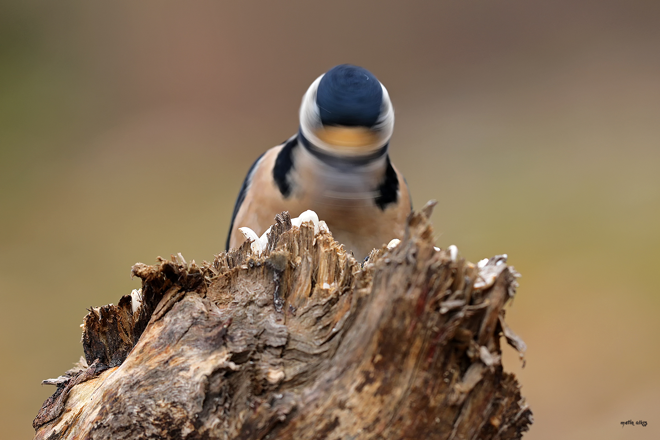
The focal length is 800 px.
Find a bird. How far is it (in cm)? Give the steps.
Pixel: (332, 167)
Opposite edges: (228, 250), (383, 86)
Size in the image = sqrt((383 - 228)^2 + (250 - 86)^2) = 226 px
Actual size ≈ 8.0 cm
Distance from the camera = focal length * actual size / size in the image = 800 * 8.0 / 226 = 28.3 cm
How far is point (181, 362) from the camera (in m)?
0.198
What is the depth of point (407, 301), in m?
0.182
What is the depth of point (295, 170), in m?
0.286
